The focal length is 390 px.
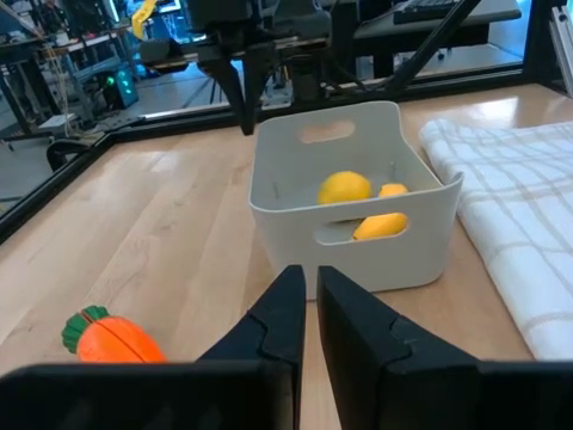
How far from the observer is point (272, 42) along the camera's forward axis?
35.1 centimetres

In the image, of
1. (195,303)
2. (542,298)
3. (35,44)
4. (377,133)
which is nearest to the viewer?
(542,298)

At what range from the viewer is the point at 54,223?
46.6cm

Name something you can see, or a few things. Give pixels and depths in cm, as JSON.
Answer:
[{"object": "carrot", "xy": [114, 338], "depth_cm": 23.6}]

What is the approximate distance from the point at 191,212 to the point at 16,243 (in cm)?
21.1

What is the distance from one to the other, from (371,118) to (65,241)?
1.169ft

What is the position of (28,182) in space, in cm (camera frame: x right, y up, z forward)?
(-209.7, 26.6, 306.4)

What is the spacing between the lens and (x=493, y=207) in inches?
12.18

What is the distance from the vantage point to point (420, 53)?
613mm

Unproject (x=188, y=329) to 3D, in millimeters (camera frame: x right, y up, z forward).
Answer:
(-73, -84, 281)

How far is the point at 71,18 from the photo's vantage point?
11.610 feet

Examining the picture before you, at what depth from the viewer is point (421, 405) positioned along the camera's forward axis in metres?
0.048

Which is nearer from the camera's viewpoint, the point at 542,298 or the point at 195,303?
the point at 542,298

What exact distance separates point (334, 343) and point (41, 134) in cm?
428.0

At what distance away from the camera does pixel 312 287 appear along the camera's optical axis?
10.67 inches

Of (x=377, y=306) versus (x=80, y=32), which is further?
(x=80, y=32)

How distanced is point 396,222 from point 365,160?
0.155m

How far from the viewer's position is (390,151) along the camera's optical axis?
1.319ft
